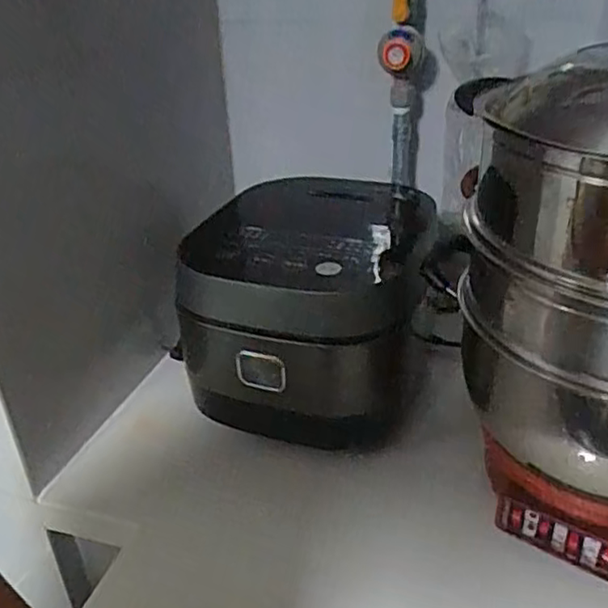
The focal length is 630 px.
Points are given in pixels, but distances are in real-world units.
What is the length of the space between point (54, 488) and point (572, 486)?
52.0 centimetres

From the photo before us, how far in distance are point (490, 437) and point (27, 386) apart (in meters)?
0.660

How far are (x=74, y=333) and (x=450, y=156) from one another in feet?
1.960

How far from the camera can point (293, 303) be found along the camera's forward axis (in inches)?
23.47

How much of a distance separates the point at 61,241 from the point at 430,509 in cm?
60.0

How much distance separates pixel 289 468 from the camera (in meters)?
0.704

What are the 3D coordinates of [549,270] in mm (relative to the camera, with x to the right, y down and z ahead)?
(168, -23, 432)

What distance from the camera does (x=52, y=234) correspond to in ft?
2.859

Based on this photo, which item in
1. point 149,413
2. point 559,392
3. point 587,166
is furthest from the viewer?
point 149,413

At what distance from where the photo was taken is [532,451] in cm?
54.0

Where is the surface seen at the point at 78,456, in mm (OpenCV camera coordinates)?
(-259, 175, 726)

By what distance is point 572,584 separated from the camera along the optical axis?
1.786ft

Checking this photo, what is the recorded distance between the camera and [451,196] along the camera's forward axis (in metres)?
0.952

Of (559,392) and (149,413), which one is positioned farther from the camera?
(149,413)

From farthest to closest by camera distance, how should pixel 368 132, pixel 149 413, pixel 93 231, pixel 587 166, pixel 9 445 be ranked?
pixel 368 132, pixel 93 231, pixel 149 413, pixel 9 445, pixel 587 166

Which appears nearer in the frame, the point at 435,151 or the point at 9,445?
the point at 9,445

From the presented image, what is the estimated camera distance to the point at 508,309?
0.484 metres

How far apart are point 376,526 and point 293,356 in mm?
193

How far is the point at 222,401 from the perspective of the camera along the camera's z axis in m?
0.702

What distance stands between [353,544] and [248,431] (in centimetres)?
17.1

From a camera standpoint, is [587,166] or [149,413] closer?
[587,166]

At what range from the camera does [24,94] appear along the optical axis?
81.8cm

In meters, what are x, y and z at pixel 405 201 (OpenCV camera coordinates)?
(0.132, -0.133, 0.818)
